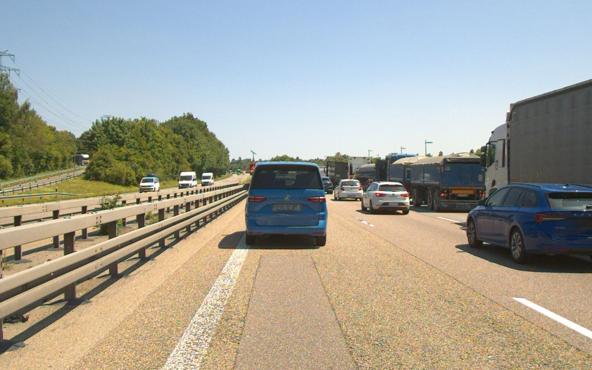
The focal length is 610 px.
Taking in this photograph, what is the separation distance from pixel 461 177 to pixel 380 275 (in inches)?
847

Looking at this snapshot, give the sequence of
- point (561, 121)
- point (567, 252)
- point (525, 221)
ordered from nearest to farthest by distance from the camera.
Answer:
1. point (567, 252)
2. point (525, 221)
3. point (561, 121)

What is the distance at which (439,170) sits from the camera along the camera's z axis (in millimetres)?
30468

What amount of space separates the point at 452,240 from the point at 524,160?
18.2 feet

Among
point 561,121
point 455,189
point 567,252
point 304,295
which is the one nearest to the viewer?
point 304,295

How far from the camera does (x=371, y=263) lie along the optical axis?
445 inches

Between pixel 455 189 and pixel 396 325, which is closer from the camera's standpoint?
pixel 396 325

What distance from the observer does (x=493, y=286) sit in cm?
898

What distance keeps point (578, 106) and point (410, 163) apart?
907 inches

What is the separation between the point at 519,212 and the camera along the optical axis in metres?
11.8

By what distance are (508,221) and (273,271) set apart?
16.6ft

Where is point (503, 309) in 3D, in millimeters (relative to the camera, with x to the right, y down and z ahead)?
(2481, 1416, 7401)

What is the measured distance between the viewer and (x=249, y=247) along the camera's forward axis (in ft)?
45.0

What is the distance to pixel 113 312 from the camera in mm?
6993

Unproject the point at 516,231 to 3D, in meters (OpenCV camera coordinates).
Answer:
(4.22, 0.85, 11.87)

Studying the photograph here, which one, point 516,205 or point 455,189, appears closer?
point 516,205

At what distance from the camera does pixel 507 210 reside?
40.5 ft

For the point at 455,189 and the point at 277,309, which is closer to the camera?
the point at 277,309

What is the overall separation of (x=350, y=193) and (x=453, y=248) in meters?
29.0

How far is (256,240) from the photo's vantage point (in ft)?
45.7

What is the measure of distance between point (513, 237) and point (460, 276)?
8.63ft

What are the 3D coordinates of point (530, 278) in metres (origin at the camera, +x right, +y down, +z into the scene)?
(3.69, 1.41, 9.78)

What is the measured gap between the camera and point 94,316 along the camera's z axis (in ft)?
22.3
